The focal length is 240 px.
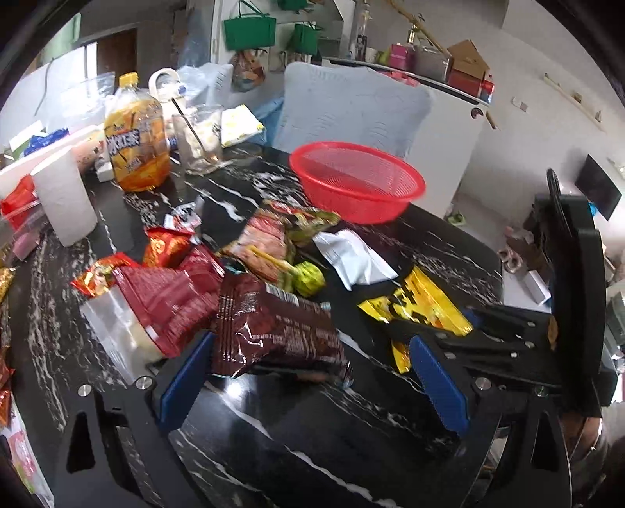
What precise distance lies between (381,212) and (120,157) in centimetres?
38.1

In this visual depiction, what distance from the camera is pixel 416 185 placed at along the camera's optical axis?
0.278 metres

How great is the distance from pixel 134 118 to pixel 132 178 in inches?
3.89

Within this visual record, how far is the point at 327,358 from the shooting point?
13.4cm

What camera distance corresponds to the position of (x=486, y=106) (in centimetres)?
88.1

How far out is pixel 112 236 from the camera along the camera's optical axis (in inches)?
9.15

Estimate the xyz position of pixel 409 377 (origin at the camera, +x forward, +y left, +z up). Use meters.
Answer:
(0.164, -0.078, -0.089)

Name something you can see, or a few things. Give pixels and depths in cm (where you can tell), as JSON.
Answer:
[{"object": "paper roll", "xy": [64, 195]}, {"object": "yellow snack packet", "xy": [425, 305], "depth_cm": 16.9}, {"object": "dark brown snack packet", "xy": [273, 328], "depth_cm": 11.6}, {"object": "black marble table", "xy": [312, 438], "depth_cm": 12.9}, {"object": "orange juice bottle", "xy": [136, 145], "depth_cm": 24.5}, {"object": "red mesh basket", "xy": [363, 203]}]

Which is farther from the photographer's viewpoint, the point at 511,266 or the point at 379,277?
the point at 511,266

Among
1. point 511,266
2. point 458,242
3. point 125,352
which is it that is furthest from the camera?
point 511,266

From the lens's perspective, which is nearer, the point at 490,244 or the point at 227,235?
the point at 227,235

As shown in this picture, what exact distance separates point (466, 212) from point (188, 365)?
7.761 ft

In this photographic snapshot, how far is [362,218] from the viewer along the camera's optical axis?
0.264 m

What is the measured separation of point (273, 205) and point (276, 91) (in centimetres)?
222.3

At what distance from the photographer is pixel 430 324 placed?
158mm

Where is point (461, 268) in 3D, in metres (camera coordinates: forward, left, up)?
(0.257, -0.187, -0.005)

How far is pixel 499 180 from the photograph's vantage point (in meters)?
1.809

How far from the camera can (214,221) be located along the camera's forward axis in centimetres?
26.6
